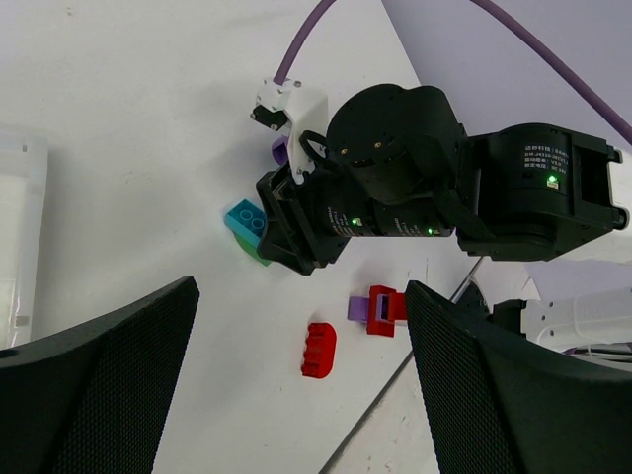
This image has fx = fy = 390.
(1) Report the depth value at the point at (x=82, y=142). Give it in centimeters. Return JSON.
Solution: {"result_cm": 35.4}
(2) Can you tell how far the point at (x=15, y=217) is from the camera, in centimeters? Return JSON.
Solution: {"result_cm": 31.4}
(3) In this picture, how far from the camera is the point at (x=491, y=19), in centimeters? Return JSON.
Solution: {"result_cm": 62.4}
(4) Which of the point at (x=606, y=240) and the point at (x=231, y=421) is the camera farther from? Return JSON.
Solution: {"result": "point at (x=231, y=421)"}
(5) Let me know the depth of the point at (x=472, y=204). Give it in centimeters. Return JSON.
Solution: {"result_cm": 24.7}
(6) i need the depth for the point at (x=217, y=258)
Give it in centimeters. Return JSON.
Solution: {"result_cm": 41.5}
